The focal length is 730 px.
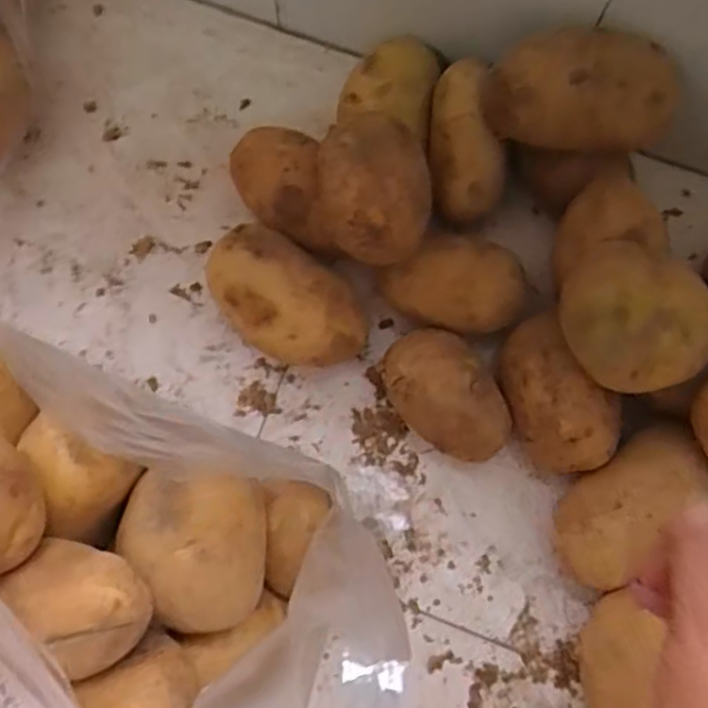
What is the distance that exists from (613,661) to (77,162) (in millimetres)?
556

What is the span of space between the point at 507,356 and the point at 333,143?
19.5cm

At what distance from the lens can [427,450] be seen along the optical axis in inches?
22.19

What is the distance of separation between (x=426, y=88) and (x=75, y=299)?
0.324m

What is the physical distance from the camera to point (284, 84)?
24.95 inches

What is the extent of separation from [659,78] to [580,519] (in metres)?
0.299

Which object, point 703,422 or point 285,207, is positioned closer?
point 703,422

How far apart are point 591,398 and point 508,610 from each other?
0.168 meters

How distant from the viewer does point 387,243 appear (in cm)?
49.6

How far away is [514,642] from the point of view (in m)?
0.531

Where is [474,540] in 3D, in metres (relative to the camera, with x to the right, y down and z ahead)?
(0.090, 0.140, 0.547)

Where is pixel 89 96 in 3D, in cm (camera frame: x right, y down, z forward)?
(-22.6, -21.9, 62.2)

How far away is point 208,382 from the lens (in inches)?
22.74

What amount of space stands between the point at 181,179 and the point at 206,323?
0.126 metres

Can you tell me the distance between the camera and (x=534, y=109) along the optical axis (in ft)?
1.643

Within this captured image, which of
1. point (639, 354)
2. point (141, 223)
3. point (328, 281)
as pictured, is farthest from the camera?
point (141, 223)

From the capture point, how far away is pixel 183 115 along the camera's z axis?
0.618 m

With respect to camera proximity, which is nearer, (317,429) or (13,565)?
(13,565)

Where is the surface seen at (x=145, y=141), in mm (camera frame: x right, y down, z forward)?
(-175, -179, 615)

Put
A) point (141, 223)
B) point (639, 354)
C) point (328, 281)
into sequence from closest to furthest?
1. point (639, 354)
2. point (328, 281)
3. point (141, 223)

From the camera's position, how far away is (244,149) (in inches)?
22.14

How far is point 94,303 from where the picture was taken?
0.586 meters

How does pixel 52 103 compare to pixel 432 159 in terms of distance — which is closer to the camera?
pixel 432 159
